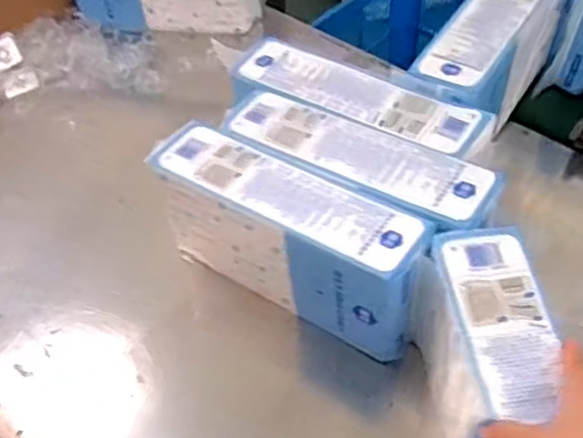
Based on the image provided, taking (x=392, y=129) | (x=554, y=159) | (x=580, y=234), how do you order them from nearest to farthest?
(x=392, y=129) < (x=580, y=234) < (x=554, y=159)

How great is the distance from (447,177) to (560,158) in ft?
1.541

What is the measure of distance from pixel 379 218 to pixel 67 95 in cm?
64.0

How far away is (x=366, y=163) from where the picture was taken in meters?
0.688

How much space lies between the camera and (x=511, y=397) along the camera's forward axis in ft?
1.643

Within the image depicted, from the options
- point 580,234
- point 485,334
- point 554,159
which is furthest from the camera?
point 554,159

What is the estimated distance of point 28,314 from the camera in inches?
30.79

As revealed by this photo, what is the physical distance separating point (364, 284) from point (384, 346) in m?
0.097

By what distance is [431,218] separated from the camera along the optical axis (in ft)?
2.066

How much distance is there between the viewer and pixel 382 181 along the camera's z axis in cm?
67.4

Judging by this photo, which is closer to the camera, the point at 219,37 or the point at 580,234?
the point at 580,234

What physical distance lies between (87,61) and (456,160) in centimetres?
67.7

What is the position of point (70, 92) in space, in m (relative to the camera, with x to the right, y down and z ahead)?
(-0.358, -0.201, 1.051)

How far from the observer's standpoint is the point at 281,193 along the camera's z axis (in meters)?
0.667

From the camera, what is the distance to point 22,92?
3.425 feet

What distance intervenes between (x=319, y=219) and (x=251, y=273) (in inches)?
5.32

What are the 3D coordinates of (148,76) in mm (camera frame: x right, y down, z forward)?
(-234, -229, 1068)

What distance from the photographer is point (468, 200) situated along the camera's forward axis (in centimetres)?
63.5

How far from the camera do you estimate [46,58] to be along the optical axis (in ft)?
3.513

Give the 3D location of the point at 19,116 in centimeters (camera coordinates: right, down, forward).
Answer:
(-43.4, -16.0, 103.1)

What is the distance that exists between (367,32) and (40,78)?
105.0 cm

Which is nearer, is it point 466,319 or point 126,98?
point 466,319

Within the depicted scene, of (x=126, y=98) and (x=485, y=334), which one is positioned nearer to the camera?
(x=485, y=334)
